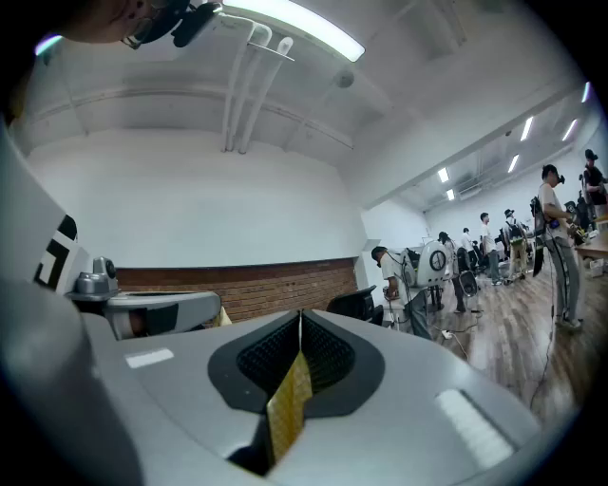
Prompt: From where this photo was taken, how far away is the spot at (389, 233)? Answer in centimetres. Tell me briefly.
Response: The camera sees the spot at (389, 233) at a depth of 286.0 centimetres.

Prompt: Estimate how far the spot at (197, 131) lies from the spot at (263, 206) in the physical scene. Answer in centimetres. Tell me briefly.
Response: distance from the spot at (263, 206) to the spot at (197, 131) is roughly 135.0 centimetres

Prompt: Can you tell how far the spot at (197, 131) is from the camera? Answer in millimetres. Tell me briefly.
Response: The depth of the spot at (197, 131) is 1287 millimetres.

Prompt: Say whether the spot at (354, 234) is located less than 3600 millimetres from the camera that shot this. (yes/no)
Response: yes

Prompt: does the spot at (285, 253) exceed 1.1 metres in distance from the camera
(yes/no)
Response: yes

